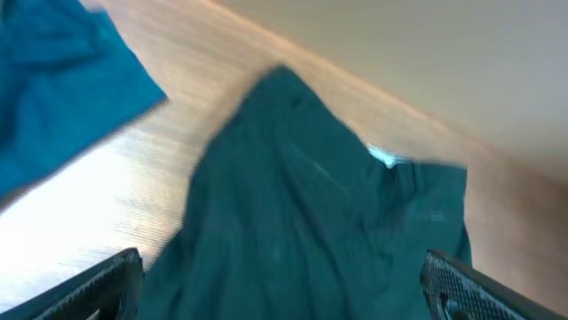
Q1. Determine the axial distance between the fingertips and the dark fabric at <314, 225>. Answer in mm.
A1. That'd be 243 mm.

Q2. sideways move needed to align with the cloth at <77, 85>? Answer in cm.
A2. From here, 23.4 cm to the left.

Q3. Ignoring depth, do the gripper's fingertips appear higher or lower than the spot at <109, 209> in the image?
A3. The gripper's fingertips are lower in the image.

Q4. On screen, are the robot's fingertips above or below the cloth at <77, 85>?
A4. In the shot, the robot's fingertips are below the cloth at <77, 85>.

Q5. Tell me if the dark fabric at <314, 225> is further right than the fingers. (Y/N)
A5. Y.

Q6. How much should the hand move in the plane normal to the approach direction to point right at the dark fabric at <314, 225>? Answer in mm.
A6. You'd move 41 mm to the right and 179 mm down.

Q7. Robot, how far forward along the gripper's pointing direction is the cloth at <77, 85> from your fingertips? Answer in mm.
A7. Around 255 mm to go.

